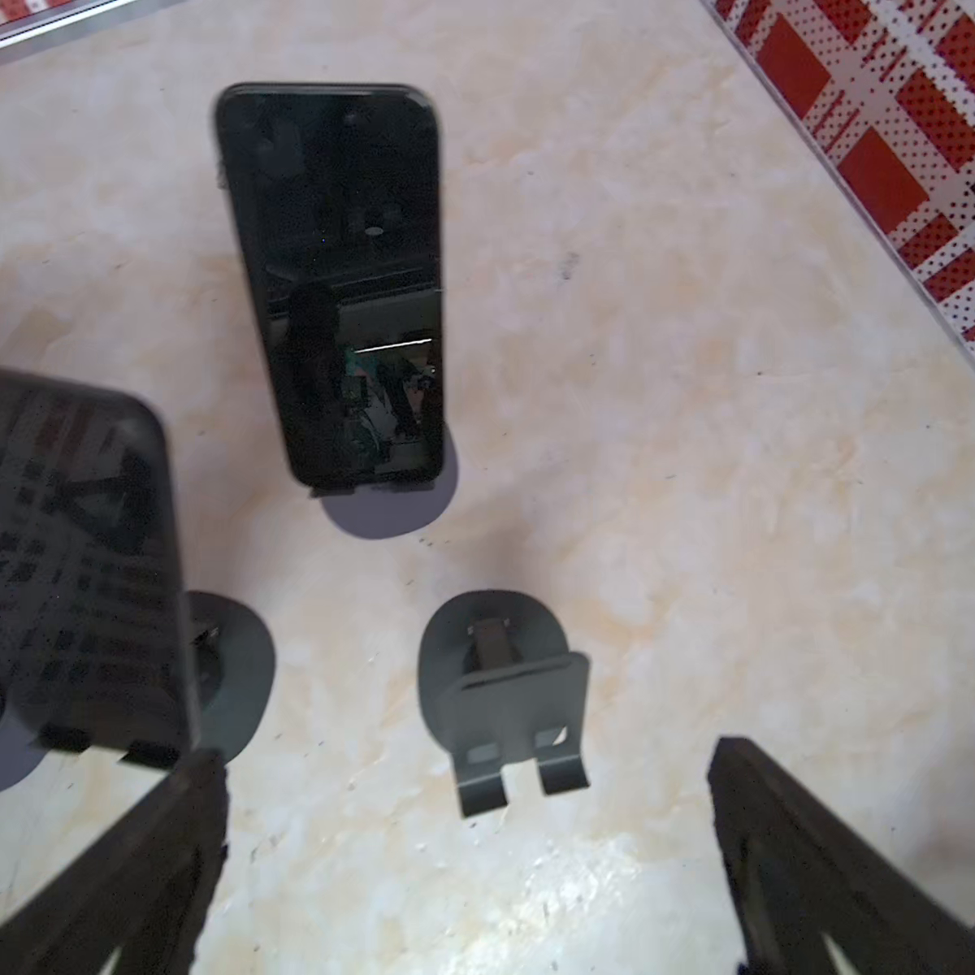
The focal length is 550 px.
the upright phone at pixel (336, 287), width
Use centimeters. Just about 7.0 centimeters.
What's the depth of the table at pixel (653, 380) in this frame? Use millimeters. It's roughly 338 millimeters from the lens.
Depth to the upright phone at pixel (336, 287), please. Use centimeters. Depth: 20.2 centimeters.
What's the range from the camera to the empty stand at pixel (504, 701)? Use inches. About 8.3 inches.
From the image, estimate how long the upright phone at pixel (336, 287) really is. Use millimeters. Estimated 149 millimeters.
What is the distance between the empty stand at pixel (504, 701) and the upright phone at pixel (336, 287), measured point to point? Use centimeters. Around 15.9 centimeters, point to point.
